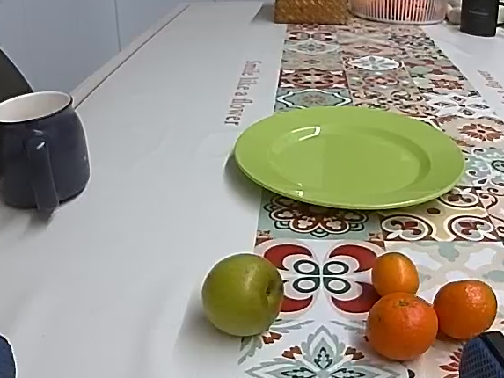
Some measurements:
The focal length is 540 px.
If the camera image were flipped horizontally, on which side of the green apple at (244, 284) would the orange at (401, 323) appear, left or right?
Left
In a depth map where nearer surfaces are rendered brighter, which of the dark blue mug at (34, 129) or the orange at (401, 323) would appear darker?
The dark blue mug
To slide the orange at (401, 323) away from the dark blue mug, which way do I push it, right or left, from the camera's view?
Right
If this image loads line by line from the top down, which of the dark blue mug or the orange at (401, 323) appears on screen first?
The dark blue mug
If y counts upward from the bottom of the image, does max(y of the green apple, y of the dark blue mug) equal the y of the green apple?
No
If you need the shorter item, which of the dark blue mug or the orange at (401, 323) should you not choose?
The dark blue mug
